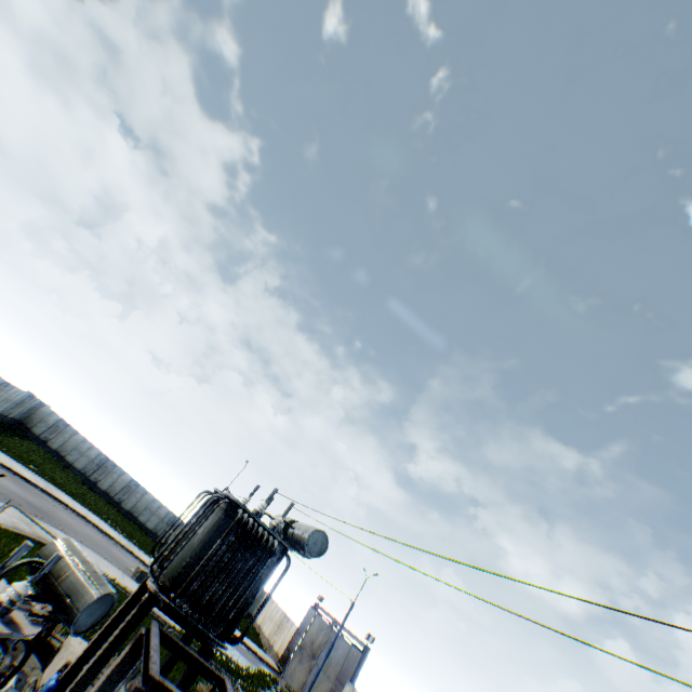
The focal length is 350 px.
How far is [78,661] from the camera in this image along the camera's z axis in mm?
9844

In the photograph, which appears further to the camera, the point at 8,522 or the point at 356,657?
the point at 356,657

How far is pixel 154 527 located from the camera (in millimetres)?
42438

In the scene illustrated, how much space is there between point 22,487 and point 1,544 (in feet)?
40.9

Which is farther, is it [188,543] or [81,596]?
[188,543]

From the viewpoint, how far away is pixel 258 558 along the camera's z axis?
9.75 metres

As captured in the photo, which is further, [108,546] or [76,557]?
[108,546]

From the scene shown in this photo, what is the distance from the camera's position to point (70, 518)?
2612 cm

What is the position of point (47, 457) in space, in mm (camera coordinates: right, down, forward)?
(-31511, 11795, 36469)

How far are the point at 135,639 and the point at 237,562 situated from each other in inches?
116

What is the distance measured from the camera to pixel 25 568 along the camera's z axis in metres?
14.1

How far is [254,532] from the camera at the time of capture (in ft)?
32.5

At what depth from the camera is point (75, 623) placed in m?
6.27

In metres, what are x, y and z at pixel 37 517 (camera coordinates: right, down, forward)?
(-19.07, 10.59, 21.38)

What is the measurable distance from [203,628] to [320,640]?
30413mm

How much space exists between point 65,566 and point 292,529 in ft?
21.3

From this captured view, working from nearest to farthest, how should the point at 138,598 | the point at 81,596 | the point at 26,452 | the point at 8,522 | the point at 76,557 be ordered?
the point at 81,596 → the point at 76,557 → the point at 138,598 → the point at 8,522 → the point at 26,452

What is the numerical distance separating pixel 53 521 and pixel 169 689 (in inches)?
959

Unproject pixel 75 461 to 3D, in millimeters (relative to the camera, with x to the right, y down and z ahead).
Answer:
(-32022, 13614, 40906)

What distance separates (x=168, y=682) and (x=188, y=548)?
4.10m

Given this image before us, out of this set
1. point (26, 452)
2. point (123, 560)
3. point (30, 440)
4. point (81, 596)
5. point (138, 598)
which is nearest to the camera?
point (81, 596)

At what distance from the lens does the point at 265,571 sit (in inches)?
402

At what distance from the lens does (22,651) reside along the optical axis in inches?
382
